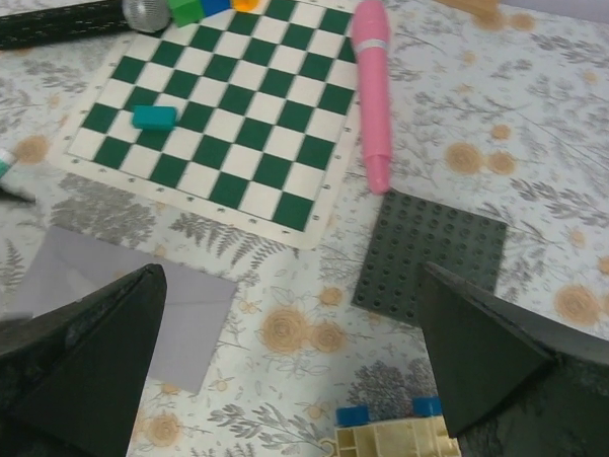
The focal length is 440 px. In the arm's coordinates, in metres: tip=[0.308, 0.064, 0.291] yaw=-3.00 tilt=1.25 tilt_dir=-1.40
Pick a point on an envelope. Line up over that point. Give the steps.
Envelope: pixel (79, 263)
Going straight down, the gripper lands at: (312, 349)
Gap right in the picture ≈ -0.243 m
Gap up in the picture ≈ 0.087 m
Picture right, in the arm's axes = (cos(yaw), sin(yaw)) = (cos(-3.00), sin(-3.00)) = (-0.990, -0.141)
Picture up, in the arm's axes = (-sin(yaw), cos(yaw)) = (0.141, -0.990)
Move = gap right × picture right + gap up × picture up = -0.243 × (-0.990, -0.141) + 0.087 × (0.141, -0.990) = (0.253, -0.052) m
New position = tip + move = (0.308, 0.064) + (0.253, -0.052) = (0.561, 0.012) m
Distance to move = √(0.253² + (-0.052)²) = 0.258 m
Already lined up (within 0.02 m)? 0.258 ≥ 0.02, so no
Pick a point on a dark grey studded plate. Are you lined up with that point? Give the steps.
Dark grey studded plate: pixel (425, 231)
Going straight down, the gripper lands at: (312, 349)
Gap right in the picture ≈ 0.115 m
Gap up in the picture ≈ 0.113 m
Picture right, in the arm's axes = (cos(yaw), sin(yaw)) = (cos(-3.00), sin(-3.00)) = (-0.990, -0.141)
Picture up, in the arm's axes = (-sin(yaw), cos(yaw)) = (0.141, -0.990)
Move = gap right × picture right + gap up × picture up = 0.115 × (-0.990, -0.141) + 0.113 × (0.141, -0.990) = (-0.098, -0.128) m
New position = tip + move = (0.308, 0.064) + (-0.098, -0.128) = (0.210, -0.064) m
Distance to move = √((-0.098)² + (-0.128)²) = 0.161 m
Lined up (within 0.02 m)? 0.161 ≥ 0.02, so no
